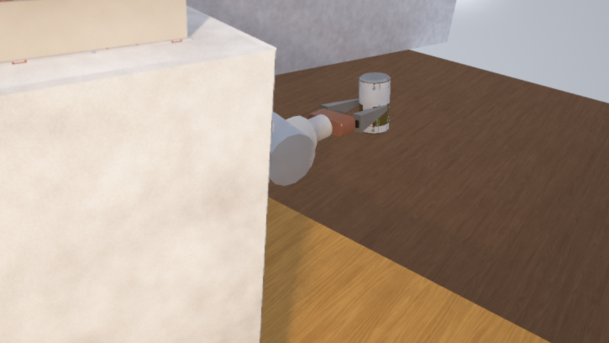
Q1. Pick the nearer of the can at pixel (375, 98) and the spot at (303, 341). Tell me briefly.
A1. The spot at (303, 341) is in front.

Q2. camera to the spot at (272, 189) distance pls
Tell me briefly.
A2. 2.63 m or so.

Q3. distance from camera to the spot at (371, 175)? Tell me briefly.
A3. Estimated at 2.85 m.

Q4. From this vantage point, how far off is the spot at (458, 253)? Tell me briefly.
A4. It's 2.31 m away.

